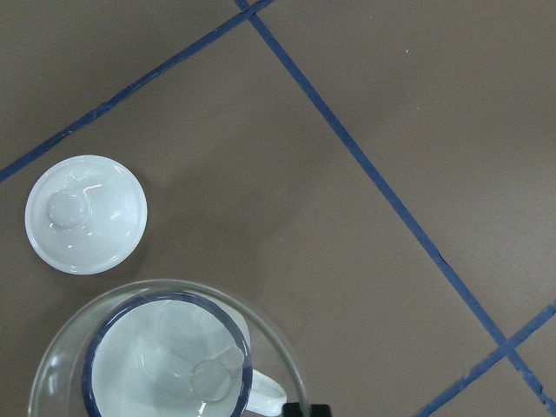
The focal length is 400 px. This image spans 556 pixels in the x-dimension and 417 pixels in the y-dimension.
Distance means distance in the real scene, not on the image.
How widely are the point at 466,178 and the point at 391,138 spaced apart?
0.261 feet

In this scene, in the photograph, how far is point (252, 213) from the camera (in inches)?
14.80

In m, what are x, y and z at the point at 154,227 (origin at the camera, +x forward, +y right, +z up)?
(0.376, -0.115, -0.016)

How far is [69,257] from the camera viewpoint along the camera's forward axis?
352 millimetres

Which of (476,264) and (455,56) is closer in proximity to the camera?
(476,264)

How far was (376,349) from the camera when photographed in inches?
14.23

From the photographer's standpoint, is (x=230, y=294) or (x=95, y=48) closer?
(x=230, y=294)

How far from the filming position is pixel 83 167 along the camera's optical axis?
0.36 m

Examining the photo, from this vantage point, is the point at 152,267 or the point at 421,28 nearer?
the point at 152,267

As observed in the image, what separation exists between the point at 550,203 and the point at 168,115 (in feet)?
1.22

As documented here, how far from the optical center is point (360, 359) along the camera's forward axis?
0.36m

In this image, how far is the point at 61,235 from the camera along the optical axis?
35.0 cm

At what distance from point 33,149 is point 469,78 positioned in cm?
42.5

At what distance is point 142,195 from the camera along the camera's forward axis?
0.36m

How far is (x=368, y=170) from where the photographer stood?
1.251ft

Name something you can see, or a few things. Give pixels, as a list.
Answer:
- funnel (281, 353)
- cup (147, 360)

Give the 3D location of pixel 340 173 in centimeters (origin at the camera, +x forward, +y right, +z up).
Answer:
(38.1, 5.9, 3.5)

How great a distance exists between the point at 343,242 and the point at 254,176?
0.10 meters
